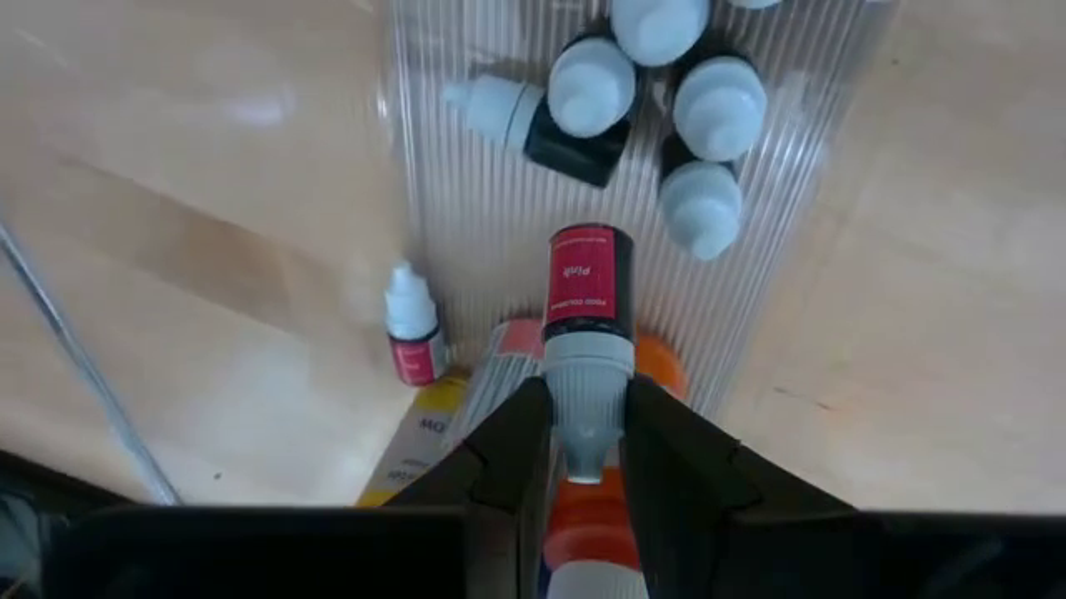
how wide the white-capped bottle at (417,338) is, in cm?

About 1.8cm

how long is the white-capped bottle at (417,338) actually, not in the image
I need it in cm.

About 4.6cm

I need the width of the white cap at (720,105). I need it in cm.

About 2.0cm

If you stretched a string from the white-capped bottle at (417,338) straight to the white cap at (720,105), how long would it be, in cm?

About 12.6cm

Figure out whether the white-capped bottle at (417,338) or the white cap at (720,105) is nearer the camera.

The white cap

